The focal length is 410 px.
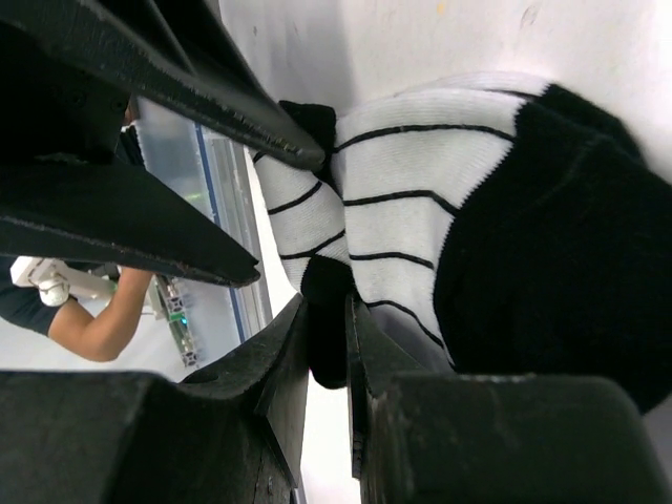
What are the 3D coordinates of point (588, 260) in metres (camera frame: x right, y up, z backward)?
(0.040, -0.002, -0.067)

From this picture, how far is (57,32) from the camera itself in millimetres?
85

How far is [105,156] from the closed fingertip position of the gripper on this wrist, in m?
0.099

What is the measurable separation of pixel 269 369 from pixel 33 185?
0.290ft

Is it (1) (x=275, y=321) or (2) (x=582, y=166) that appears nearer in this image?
(2) (x=582, y=166)

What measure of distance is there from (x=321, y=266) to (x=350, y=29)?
0.073 meters

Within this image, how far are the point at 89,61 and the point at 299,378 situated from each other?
0.088m

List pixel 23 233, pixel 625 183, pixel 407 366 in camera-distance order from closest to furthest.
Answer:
pixel 625 183, pixel 407 366, pixel 23 233

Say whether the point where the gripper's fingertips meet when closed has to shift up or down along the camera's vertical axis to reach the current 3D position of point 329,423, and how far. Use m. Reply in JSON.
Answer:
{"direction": "down", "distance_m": 0.080}

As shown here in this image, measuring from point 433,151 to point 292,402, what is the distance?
65 millimetres

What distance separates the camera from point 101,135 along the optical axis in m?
0.148

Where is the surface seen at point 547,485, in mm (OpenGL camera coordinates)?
(14, -17, -29)

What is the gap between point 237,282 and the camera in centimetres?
12.7

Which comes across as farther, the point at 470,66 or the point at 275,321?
the point at 275,321

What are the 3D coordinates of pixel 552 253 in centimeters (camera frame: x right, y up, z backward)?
(3.4, -0.1, -6.8)

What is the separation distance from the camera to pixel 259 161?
0.418 ft

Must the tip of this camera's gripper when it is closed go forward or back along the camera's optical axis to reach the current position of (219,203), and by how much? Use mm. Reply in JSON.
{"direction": "forward", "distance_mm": 157}

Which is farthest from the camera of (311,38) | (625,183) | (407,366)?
(311,38)

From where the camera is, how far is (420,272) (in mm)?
112

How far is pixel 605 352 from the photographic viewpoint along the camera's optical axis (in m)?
0.068

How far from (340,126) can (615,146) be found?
72mm

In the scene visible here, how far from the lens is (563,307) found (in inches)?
2.63

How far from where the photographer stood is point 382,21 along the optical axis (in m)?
0.110

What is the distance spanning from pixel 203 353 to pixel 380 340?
67.7 cm

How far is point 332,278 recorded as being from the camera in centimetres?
13.4

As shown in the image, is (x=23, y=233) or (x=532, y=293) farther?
(x=23, y=233)

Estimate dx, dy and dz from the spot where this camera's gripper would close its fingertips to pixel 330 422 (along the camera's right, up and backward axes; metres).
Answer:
(-0.003, -0.078, -0.081)
